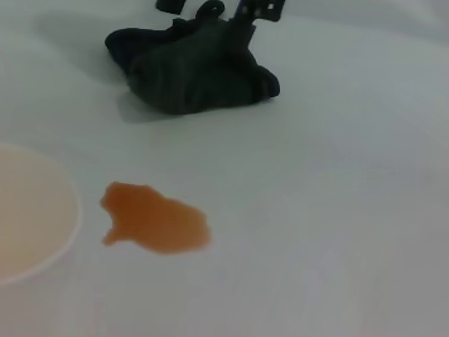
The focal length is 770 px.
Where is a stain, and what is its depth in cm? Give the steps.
Location: (157, 218)
Edges: (107, 212), (208, 227)
Size in pixels = √((208 - 107)² + (227 - 212)²) = 102 px
True size ≈ 5.1 cm
Distance = focal length × true size / size in pixels = 770 × 5.1 / 102 = 38.5 cm
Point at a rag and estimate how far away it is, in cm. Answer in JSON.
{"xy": [194, 66], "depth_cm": 48.2}
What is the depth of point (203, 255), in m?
0.37
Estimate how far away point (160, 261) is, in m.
0.36
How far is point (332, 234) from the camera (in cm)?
39.3
